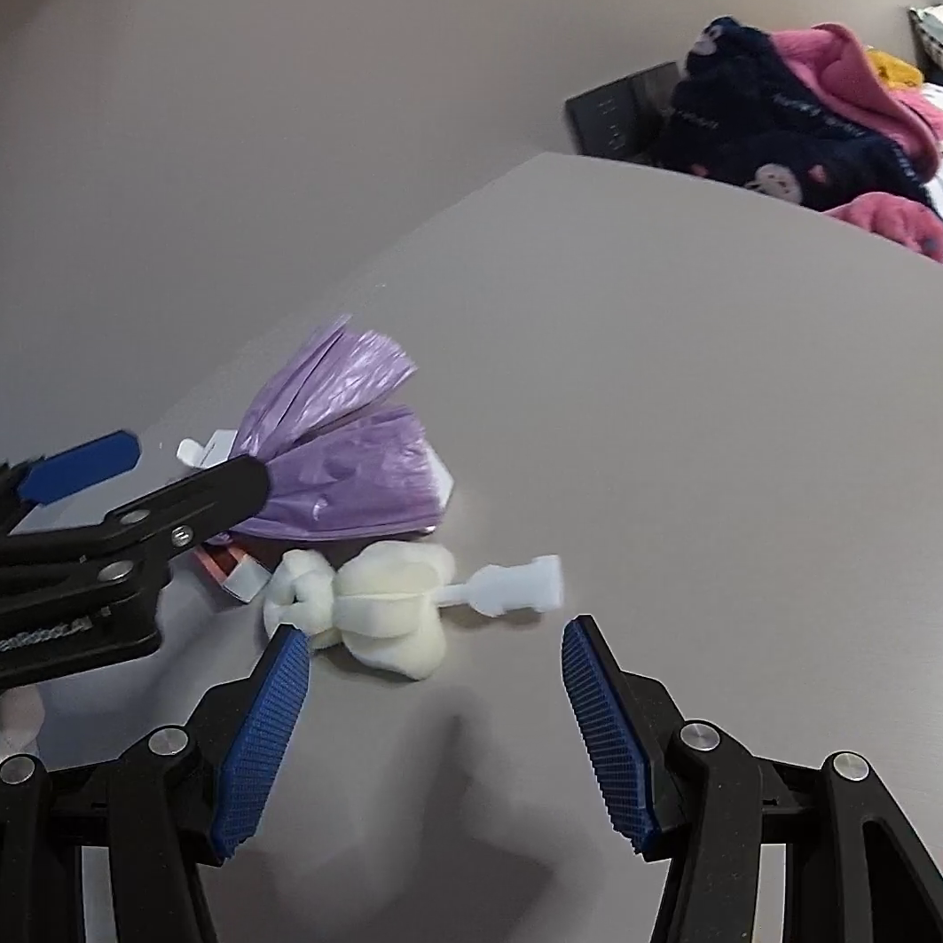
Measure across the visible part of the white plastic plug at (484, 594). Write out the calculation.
Actual size: about 4.3 cm
Edge pixels: (438, 603), (564, 581)
Size in pixels = sqrt((564 - 438)^2 + (603 - 581)^2) = 128 px
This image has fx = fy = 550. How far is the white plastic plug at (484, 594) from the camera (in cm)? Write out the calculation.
Distance = focal length * actual size / size in pixels = 550 * 4.3 / 128 = 18.5 cm
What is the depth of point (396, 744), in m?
0.169
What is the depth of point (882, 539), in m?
0.137
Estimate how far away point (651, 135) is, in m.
0.442
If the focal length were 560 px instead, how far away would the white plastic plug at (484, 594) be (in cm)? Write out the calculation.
Distance = focal length * actual size / size in pixels = 560 * 4.3 / 128 = 18.8 cm
